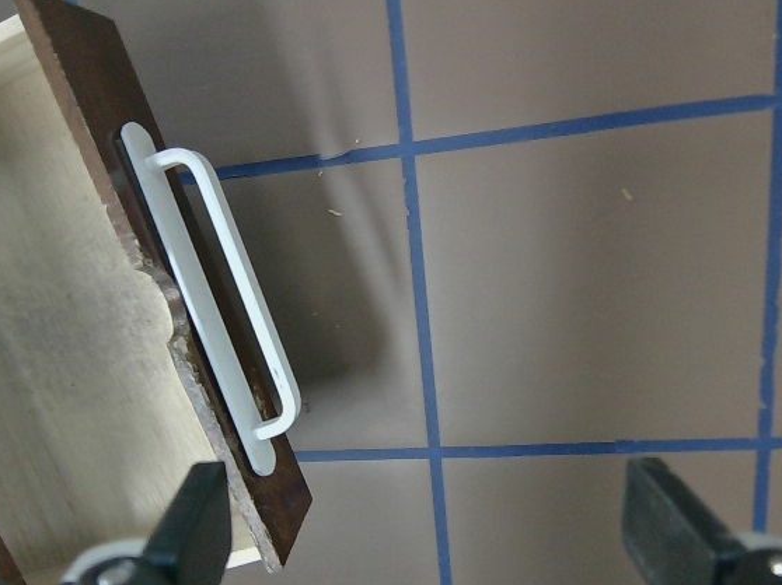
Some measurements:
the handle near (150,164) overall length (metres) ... 0.16
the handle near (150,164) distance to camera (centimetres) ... 34
